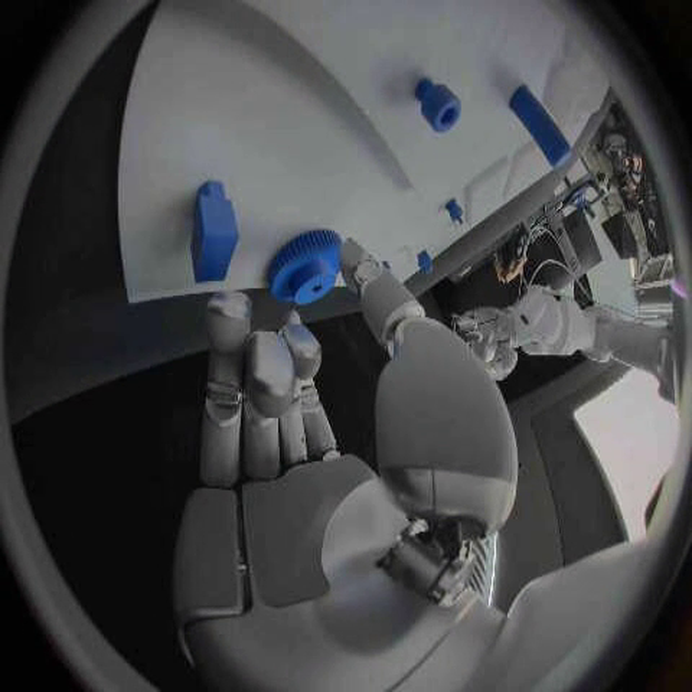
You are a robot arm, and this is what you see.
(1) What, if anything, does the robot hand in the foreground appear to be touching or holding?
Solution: Its thumb appears to be touching or right beside a blue gear, with the other fingers close by.
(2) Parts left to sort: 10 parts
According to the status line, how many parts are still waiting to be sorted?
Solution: 10 parts
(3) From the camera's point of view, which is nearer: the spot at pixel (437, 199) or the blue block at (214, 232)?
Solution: The blue block at (214, 232)
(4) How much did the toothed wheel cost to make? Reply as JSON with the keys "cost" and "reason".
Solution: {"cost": null, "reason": "The photo can't show what it cost to make."}
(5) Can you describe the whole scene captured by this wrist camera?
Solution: A grey robot hand reaches toward a pale surface with several blue parts on it, including a gear. Another robot hand is visible on the right, with cables and equipment in the background. The round edge of the lens frames the view.
